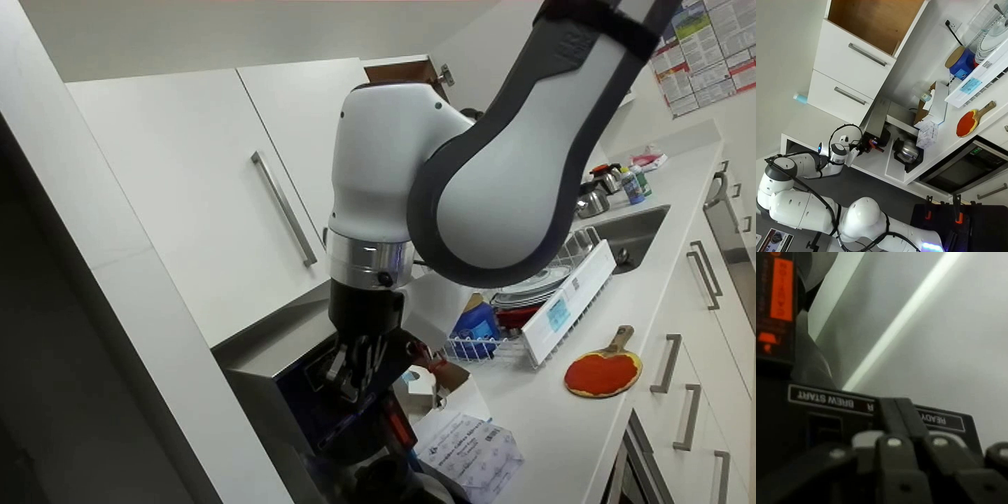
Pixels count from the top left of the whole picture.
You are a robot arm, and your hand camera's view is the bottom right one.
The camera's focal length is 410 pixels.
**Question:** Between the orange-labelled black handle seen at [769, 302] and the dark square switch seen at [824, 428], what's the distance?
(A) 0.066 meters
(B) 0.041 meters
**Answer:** (A)

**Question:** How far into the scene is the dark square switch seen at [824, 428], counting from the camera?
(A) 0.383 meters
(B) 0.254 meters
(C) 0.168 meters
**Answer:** (C)

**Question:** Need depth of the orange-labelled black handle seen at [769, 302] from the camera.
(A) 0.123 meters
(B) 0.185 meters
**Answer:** (B)

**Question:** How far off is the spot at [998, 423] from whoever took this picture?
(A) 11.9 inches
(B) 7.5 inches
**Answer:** (A)

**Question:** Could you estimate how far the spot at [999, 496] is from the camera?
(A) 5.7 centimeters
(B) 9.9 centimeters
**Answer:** (B)

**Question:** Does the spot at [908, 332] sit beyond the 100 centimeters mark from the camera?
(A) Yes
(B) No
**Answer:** (B)

